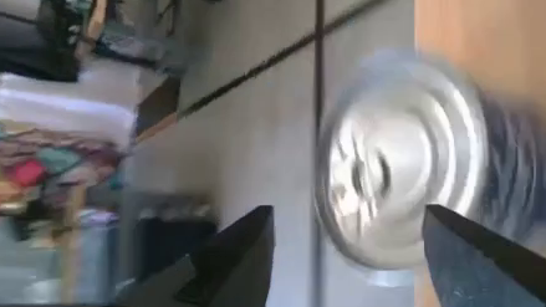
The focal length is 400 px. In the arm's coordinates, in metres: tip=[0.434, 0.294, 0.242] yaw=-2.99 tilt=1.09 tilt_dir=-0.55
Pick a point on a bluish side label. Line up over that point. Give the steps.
Bluish side label: pixel (530, 173)
Spot straight below the gripper: (542, 236)
Offset right in the picture ≈ 0.011 m, ignoring height (the point only appears left of the landing spot because of the viewpoint)
Offset up in the picture ≈ 0.022 m
Picture right, in the arm's axes = (cos(yaw), sin(yaw)) = (cos(-2.99), sin(-2.99)) = (-0.989, -0.151)
Picture up, in the arm's axes = (-sin(yaw), cos(yaw)) = (0.151, -0.989)
Move = offset right · picture right + offset up · picture up = 0.011 · (-0.989, -0.151) + 0.022 · (0.151, -0.989) = (-0.008, -0.023) m
Goal = tip + move = (0.434, 0.294) + (-0.008, -0.023) = (0.426, 0.271) m
Distance to move = √((-0.008)² + (-0.023)²) = 0.024 m
Lined up already (within 0.02 m)? 0.024 ≥ 0.02, so no
